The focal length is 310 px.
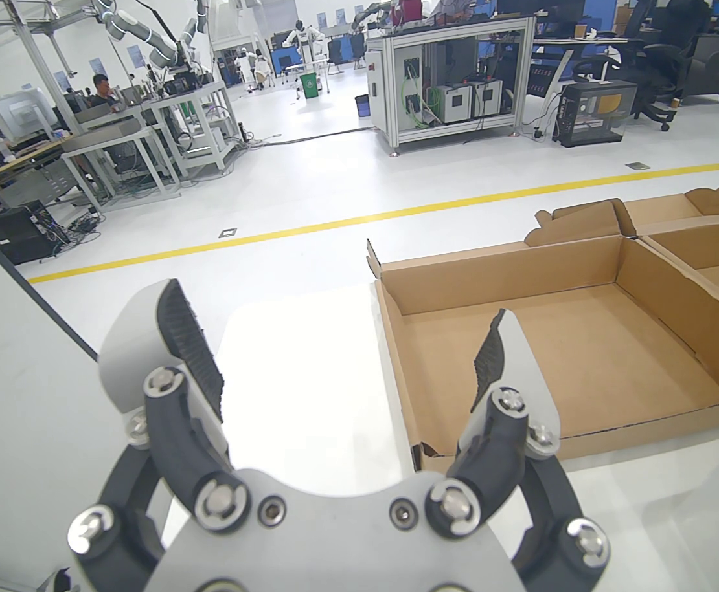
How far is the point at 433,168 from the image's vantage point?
8.404 feet

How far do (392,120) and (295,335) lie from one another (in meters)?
2.88

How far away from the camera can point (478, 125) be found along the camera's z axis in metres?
2.83

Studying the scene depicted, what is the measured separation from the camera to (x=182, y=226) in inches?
94.39

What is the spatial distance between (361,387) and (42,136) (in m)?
4.36

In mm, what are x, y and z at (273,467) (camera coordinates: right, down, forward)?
(-84, 169, 295)

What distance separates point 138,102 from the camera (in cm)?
308.0

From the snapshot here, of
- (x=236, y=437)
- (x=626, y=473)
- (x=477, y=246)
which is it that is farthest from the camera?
(x=477, y=246)

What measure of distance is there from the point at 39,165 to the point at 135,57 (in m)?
3.54

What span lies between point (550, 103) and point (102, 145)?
13.571 feet

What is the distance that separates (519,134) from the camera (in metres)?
2.89

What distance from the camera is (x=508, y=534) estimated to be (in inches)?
9.26

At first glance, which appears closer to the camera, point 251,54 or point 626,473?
point 626,473

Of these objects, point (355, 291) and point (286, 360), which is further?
point (355, 291)

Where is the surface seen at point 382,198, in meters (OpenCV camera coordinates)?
(0.168, -0.711, 2.283)

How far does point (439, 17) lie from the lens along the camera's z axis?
2618 mm

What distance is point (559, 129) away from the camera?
2.60 metres

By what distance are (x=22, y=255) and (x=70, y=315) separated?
1279mm

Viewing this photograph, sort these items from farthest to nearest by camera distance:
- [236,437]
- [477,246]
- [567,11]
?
[567,11]
[477,246]
[236,437]

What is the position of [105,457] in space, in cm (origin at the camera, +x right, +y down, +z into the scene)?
(-44.2, 28.4, 48.7)

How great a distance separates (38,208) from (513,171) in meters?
3.79

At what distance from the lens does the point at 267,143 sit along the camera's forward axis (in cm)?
384.8
